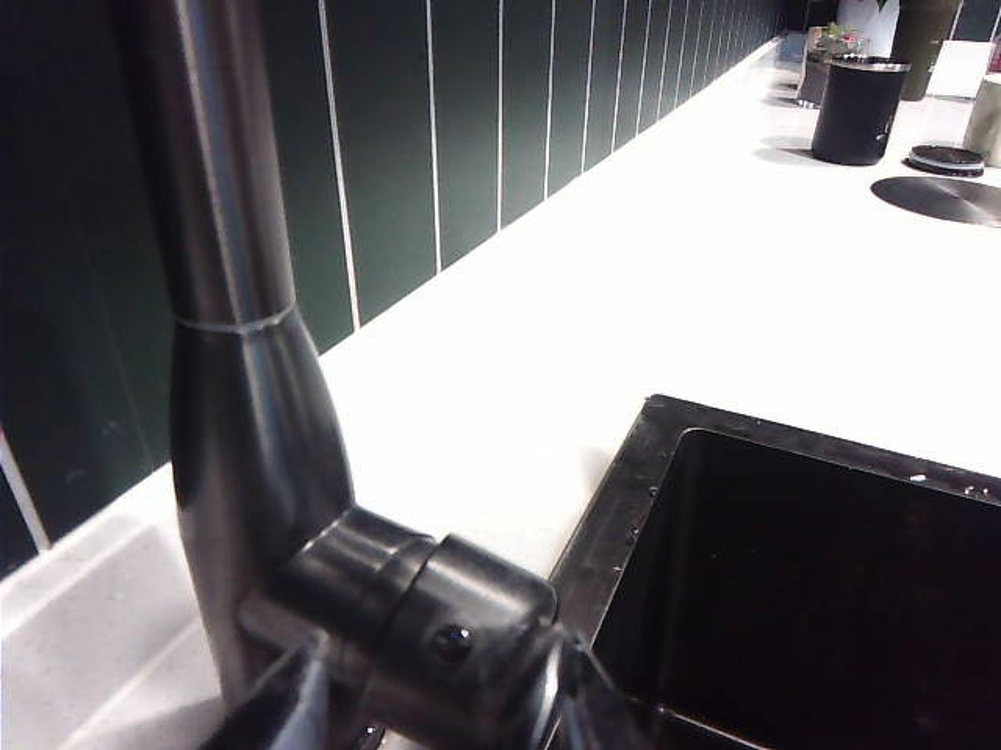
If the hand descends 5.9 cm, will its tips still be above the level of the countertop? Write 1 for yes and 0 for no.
1
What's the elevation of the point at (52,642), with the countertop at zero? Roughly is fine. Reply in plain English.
Measured up from the countertop, the point at (52,642) is at 4 cm.
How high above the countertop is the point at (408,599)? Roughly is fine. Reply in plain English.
Relative to the countertop, the height of the point at (408,599) is 9 cm.
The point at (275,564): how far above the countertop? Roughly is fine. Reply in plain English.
The point at (275,564) is 9 cm above the countertop.
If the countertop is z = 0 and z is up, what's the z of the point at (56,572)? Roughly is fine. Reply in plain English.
Measured up from the countertop, the point at (56,572) is at 6 cm.
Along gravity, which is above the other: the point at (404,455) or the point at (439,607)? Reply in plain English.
The one that's higher is the point at (439,607).
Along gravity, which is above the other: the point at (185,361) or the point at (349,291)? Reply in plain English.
Of the point at (185,361) and the point at (349,291), the point at (185,361) is higher.
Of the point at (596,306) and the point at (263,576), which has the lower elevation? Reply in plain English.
The one that's lower is the point at (596,306).
